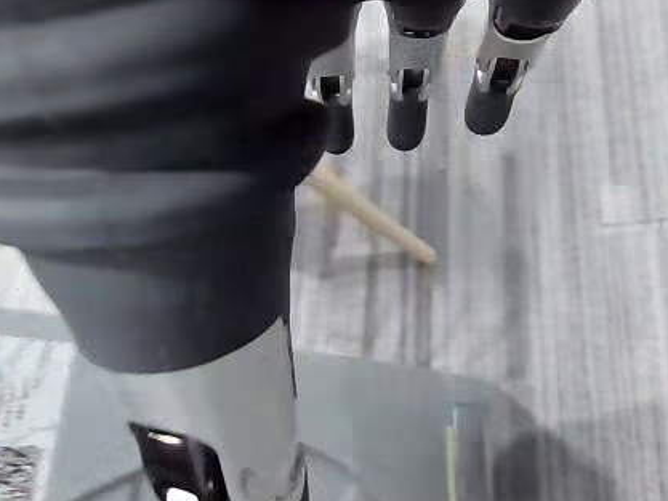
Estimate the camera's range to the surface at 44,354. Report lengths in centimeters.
18.9
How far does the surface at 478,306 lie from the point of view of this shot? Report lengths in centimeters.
63.4
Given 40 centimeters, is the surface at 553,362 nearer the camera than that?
Nope
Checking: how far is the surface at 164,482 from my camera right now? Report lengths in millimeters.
82
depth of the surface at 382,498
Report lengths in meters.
0.368
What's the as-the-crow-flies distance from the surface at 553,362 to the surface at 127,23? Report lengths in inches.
24.0
